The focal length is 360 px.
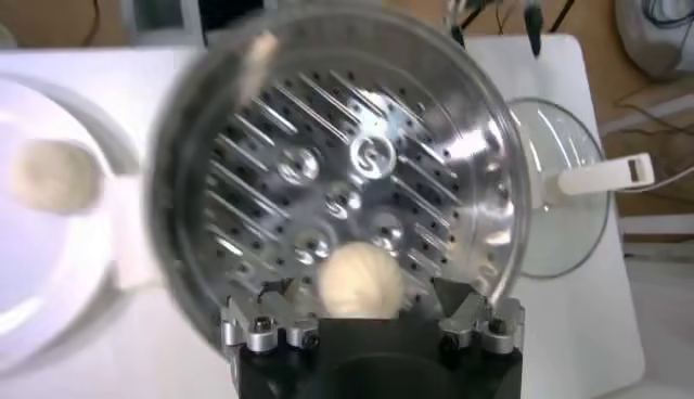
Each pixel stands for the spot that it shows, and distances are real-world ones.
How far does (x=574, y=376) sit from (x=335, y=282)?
494 millimetres

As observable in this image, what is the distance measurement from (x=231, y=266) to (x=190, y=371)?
20.3 cm

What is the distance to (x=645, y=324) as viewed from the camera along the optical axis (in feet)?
2.498

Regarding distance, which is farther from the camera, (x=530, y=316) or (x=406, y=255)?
(x=530, y=316)

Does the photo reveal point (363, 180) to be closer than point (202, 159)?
No

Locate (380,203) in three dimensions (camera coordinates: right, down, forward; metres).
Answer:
(0.028, 0.002, 0.346)

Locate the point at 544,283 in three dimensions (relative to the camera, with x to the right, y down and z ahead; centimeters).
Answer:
(30.7, 13.1, 55.9)

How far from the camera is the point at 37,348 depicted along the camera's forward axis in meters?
0.366

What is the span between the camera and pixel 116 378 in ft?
1.319

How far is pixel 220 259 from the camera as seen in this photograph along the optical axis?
1.019 feet

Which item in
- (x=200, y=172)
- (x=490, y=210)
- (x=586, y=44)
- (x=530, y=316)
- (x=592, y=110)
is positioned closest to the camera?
(x=200, y=172)

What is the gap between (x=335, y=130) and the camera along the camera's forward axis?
1.117 ft

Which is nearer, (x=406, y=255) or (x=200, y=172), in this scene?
(x=200, y=172)

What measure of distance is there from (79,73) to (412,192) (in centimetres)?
41.6

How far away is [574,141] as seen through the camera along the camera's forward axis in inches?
23.73

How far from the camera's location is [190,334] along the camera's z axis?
0.426 meters

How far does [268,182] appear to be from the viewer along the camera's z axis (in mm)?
324

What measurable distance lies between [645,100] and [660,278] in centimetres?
103.4

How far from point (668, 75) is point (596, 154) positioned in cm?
148.6

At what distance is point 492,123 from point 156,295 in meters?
0.415

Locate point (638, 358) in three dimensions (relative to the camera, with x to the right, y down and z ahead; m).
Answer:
(0.486, 0.266, 0.596)

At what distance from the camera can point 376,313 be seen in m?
0.289

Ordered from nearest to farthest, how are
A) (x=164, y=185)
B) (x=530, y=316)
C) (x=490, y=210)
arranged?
(x=164, y=185), (x=490, y=210), (x=530, y=316)
